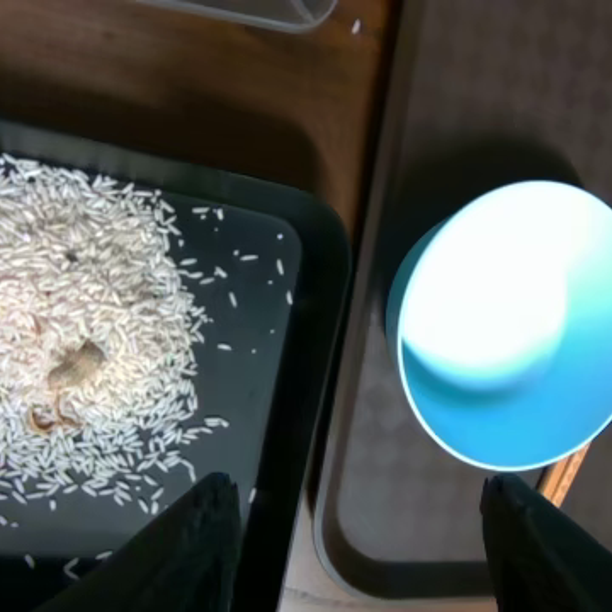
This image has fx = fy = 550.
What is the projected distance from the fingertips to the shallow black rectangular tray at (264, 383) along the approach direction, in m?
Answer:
0.131
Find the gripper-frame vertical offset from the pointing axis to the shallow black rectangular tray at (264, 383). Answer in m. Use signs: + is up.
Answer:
-0.064
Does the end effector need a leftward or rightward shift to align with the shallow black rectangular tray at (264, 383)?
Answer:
left
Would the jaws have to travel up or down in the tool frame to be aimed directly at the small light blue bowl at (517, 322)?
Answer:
down
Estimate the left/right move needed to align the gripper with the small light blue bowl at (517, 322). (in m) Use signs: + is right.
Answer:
+0.078
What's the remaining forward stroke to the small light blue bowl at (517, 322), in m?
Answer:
0.167
